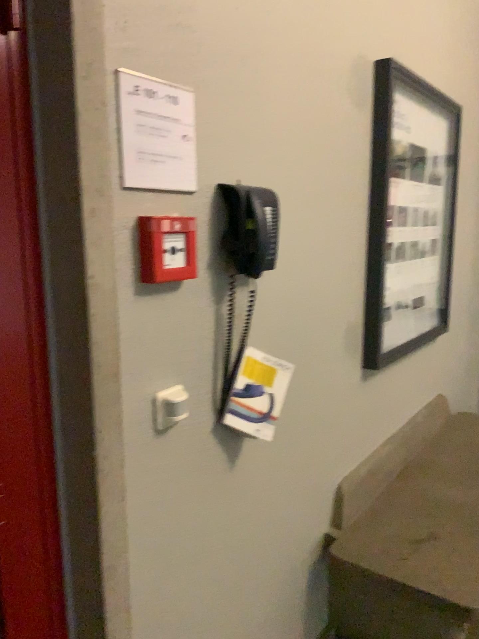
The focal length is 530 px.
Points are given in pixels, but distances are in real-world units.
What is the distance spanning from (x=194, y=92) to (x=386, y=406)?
159 centimetres

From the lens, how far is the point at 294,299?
5.11 ft

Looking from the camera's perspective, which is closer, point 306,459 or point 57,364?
point 57,364

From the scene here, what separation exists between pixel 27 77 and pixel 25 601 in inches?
36.6

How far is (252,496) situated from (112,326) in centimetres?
74

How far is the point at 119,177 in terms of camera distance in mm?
1011

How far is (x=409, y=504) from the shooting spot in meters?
2.06

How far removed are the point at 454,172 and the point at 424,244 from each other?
24.0 inches

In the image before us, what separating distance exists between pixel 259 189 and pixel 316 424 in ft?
2.77

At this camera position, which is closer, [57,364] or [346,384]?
[57,364]

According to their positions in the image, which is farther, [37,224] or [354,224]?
[354,224]

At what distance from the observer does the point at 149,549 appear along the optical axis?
1.15m

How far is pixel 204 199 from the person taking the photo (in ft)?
3.91

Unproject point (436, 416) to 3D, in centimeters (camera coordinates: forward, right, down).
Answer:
(273, 101, 53)

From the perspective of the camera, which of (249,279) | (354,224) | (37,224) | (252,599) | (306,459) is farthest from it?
(354,224)

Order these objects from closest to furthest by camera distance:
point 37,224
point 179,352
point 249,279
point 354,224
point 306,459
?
point 37,224, point 179,352, point 249,279, point 306,459, point 354,224

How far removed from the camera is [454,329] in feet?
9.98

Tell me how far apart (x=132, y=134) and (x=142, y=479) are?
2.28 feet

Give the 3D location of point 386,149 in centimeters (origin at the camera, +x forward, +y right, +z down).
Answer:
(196, 54, -60)

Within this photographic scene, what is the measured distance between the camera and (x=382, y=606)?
73.4 inches

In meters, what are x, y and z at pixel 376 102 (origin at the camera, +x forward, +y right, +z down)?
(1.87, 0.48, -0.73)

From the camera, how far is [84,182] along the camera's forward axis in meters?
0.93

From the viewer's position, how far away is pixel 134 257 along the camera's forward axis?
1.06 meters
